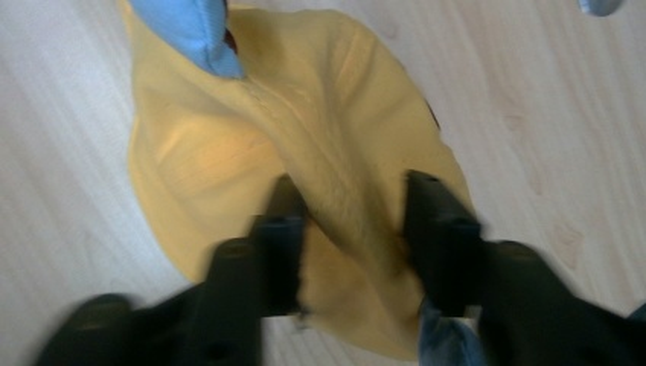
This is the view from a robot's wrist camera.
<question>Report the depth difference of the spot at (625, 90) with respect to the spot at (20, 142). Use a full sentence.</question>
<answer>The extra depth of the spot at (625, 90) over the spot at (20, 142) is 7.0 centimeters.</answer>
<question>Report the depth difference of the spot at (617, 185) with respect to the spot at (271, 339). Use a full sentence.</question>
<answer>The extra depth of the spot at (617, 185) over the spot at (271, 339) is 4.2 centimeters.</answer>
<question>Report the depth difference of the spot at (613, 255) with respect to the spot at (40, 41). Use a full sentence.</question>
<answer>The extra depth of the spot at (613, 255) over the spot at (40, 41) is 8.0 centimeters.</answer>
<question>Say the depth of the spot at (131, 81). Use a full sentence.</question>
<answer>The spot at (131, 81) appears at a camera distance of 19.1 centimeters.</answer>
